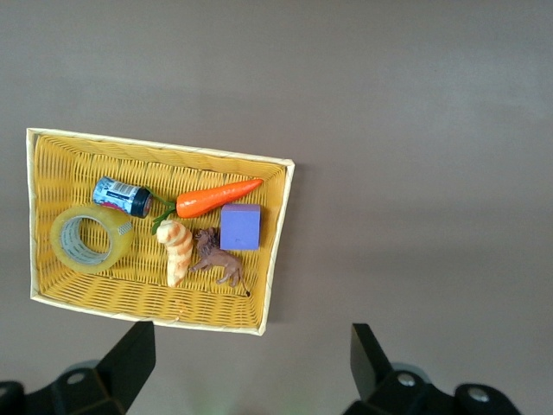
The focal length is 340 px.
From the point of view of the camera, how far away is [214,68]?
1.729ft

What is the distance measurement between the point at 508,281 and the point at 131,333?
0.68 metres

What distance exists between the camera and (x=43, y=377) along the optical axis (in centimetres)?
63.5

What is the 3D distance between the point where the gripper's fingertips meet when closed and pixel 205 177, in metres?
0.42

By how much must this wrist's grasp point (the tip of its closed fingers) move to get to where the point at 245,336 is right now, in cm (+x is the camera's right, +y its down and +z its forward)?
(-5.1, 17.9, 46.0)

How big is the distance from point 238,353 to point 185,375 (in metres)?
0.11

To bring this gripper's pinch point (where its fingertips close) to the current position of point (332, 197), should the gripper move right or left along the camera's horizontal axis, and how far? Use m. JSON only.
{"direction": "right", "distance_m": 0.102}

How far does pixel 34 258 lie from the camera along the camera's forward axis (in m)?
0.52

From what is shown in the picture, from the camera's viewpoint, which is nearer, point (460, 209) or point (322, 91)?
point (322, 91)

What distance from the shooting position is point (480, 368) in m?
0.65

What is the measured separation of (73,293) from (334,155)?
19.60 inches

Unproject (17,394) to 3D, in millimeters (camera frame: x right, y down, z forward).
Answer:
(-79, 56, 100)

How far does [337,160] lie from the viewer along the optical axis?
56.0 centimetres

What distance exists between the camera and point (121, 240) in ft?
1.76

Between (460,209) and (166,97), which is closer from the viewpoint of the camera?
(166,97)

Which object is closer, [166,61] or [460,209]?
[166,61]

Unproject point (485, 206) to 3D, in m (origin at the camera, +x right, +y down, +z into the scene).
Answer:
(0.361, -0.005, 0.580)

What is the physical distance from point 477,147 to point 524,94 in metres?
0.11

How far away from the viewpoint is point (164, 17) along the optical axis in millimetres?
510

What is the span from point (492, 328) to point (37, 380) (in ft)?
2.87

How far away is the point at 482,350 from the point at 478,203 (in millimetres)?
291

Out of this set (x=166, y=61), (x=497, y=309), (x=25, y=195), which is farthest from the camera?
(x=497, y=309)

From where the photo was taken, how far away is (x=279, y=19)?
20.23 inches

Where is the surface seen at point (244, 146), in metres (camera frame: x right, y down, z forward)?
(-0.057, -0.103, 0.553)

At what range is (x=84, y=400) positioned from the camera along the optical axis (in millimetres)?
94

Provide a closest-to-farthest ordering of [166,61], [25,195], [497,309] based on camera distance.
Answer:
1. [166,61]
2. [25,195]
3. [497,309]

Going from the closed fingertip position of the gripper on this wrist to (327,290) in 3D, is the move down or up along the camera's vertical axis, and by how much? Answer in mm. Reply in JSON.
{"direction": "down", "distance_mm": 88}
